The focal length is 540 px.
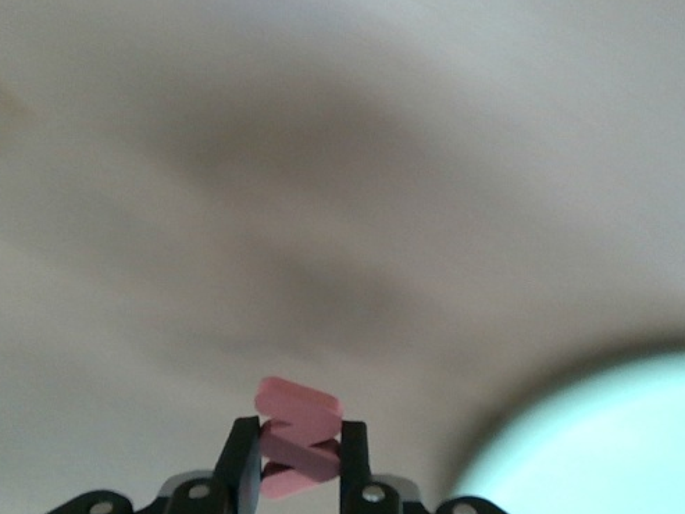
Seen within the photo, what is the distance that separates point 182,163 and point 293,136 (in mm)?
43

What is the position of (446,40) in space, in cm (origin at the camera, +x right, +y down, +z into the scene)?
(3.5, -7.3, 18.1)

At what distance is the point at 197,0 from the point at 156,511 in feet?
0.506

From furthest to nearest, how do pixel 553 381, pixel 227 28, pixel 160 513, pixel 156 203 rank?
pixel 553 381, pixel 156 203, pixel 227 28, pixel 160 513

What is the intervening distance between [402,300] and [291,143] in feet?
0.249

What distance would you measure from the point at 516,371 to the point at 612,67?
0.404 feet

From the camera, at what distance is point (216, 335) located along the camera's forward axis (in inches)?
8.86

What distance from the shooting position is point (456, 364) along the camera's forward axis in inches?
8.93

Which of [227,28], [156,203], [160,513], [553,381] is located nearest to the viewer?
[160,513]

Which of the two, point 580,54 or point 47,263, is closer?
point 580,54

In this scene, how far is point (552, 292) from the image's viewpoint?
0.214m

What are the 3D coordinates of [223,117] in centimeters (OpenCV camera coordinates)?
(-4.3, -5.0, 19.2)

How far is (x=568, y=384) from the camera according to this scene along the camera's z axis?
0.752 feet

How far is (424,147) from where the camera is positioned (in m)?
0.194

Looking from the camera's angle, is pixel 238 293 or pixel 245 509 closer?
pixel 245 509

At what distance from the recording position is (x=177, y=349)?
22.8cm

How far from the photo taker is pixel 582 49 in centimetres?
18.1

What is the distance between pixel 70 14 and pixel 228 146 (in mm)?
68

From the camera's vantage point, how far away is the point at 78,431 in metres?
0.246

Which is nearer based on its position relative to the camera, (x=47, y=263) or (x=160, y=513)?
(x=160, y=513)

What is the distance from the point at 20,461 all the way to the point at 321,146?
209 millimetres

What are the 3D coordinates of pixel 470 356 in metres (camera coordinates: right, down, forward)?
(0.053, 0.041, 0.225)

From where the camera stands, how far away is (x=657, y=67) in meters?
0.183
